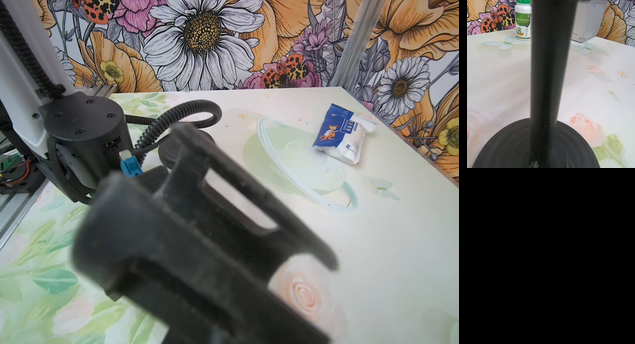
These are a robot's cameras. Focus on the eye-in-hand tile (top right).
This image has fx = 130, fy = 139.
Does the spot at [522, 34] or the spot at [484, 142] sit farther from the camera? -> spot at [522, 34]
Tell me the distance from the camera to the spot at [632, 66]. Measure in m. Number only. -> 0.355
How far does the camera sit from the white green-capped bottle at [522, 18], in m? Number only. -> 0.403
